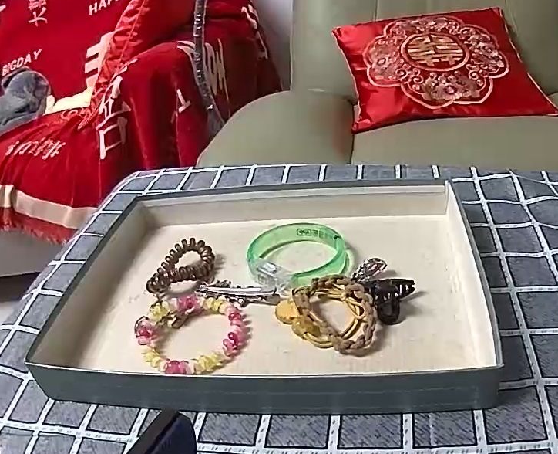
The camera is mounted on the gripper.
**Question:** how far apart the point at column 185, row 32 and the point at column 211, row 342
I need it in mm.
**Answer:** 1083

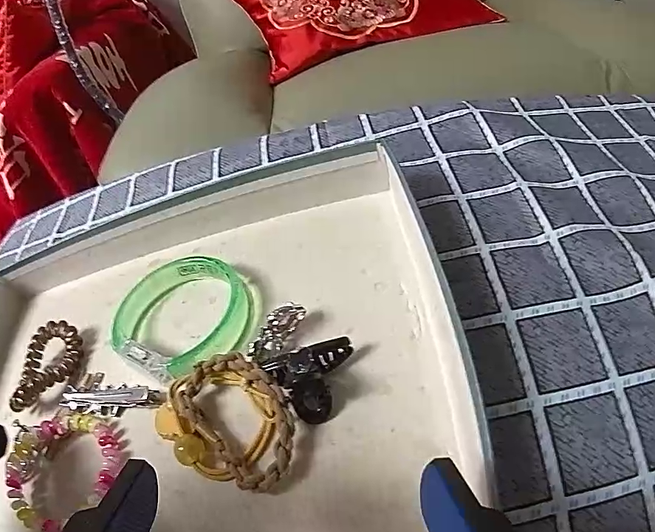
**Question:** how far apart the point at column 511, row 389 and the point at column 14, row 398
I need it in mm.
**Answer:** 256

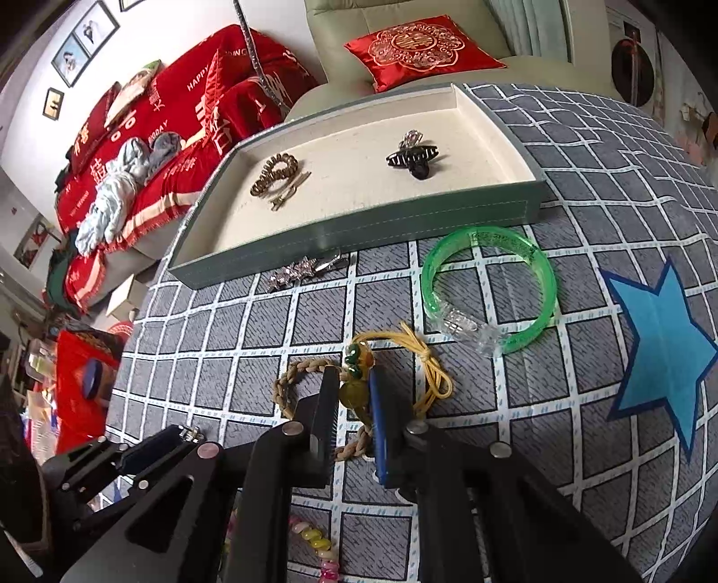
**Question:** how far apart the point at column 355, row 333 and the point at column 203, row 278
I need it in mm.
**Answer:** 146

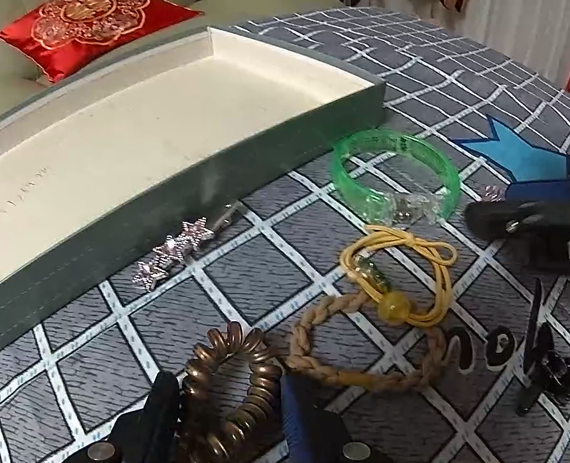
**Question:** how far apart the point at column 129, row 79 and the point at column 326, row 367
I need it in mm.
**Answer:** 304

